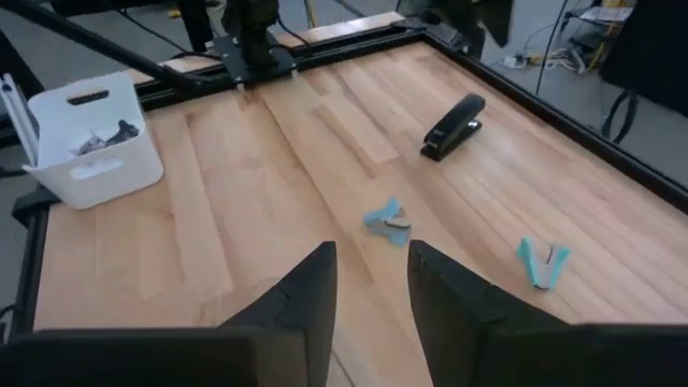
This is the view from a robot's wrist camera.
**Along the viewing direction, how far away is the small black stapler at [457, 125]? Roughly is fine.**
49 cm

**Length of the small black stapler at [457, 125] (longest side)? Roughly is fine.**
12 cm

